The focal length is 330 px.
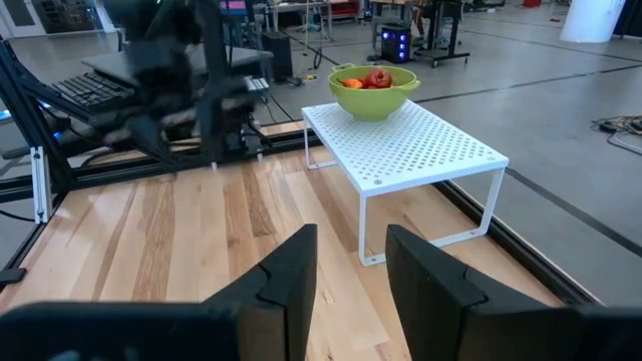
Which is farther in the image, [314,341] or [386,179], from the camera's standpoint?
[386,179]

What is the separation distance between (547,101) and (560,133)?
2.861 ft

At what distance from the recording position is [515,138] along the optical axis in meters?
2.834

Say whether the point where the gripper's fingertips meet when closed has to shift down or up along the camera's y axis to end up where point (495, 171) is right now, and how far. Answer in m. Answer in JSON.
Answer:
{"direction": "up", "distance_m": 0.031}

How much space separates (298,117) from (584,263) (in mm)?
2378

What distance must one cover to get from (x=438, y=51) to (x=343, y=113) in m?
4.975

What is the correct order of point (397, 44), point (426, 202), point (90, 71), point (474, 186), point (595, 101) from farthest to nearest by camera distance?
point (397, 44) → point (595, 101) → point (90, 71) → point (474, 186) → point (426, 202)

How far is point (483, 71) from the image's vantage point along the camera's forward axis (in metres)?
4.603

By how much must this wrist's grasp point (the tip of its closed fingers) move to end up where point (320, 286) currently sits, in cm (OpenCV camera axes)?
(-1.4, 12.7, 33.8)

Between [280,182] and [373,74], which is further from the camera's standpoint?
[280,182]

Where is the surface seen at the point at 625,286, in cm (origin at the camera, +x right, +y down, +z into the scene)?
(142.9, 49.9, 152.4)

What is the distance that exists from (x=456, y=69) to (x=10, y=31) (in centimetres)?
668.1

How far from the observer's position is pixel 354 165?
45.0cm

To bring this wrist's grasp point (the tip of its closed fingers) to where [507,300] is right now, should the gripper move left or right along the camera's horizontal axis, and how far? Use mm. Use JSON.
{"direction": "right", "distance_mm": 23}

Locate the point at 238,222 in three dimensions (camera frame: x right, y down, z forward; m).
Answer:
(-0.151, 0.073, 0.575)

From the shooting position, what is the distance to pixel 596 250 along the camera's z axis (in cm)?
171.9

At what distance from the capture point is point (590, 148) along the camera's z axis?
2644 millimetres

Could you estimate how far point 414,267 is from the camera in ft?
0.259

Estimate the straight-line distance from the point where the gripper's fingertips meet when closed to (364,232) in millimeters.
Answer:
342

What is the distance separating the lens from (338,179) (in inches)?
26.61

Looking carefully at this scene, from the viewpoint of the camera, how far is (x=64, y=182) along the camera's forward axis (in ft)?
2.209

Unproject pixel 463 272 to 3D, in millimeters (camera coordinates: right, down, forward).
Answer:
(31, 20, 70)

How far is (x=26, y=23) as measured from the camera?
4.850 metres

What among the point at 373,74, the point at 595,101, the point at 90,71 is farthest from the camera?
the point at 595,101

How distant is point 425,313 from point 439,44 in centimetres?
578.5

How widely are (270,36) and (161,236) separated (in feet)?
12.607

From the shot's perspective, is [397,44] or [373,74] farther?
[397,44]
